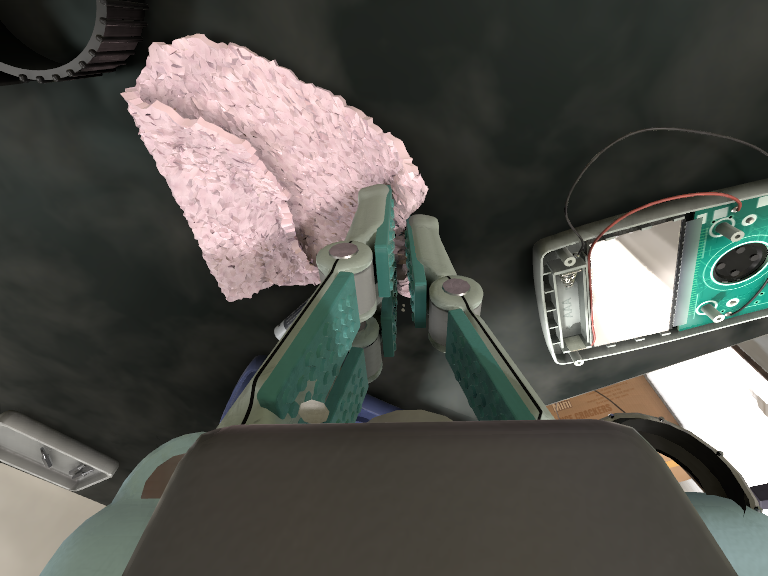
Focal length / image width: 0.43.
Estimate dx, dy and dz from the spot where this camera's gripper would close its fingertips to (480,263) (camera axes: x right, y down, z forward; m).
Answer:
(0.040, 0.000, 0.036)

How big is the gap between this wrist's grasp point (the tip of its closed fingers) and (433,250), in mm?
19

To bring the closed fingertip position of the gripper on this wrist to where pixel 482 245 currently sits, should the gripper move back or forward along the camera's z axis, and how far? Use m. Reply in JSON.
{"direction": "forward", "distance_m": 0.030}

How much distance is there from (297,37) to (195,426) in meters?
0.260

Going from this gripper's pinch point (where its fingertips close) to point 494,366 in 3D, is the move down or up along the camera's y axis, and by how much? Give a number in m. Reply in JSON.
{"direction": "down", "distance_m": 0.029}

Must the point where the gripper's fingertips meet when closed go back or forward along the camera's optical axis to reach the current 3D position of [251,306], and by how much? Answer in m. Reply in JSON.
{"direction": "forward", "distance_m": 0.057}

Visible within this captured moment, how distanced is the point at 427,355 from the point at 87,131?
189mm

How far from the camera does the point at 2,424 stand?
0.798 feet

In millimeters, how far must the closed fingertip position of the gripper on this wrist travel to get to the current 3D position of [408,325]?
70

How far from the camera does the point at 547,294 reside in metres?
0.172

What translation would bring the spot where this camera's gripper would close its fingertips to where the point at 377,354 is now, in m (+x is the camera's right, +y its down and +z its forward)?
(-0.008, 0.033, -0.024)

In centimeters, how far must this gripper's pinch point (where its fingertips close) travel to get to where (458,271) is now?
5.0

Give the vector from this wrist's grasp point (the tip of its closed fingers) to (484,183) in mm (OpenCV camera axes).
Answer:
(36, -31, 13)

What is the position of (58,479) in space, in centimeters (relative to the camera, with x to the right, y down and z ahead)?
(-27.8, 16.4, 29.7)

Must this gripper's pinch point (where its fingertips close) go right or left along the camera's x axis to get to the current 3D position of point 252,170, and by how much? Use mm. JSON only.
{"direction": "left", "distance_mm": 57}

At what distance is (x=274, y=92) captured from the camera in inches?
4.92

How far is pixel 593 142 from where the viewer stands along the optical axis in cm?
13.5

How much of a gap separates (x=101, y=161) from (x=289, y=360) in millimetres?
146

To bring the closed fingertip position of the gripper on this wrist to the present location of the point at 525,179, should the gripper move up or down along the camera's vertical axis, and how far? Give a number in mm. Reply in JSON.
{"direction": "up", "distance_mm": 33}

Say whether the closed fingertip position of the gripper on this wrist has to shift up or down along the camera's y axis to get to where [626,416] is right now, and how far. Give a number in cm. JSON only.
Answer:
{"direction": "down", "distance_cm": 3.0}
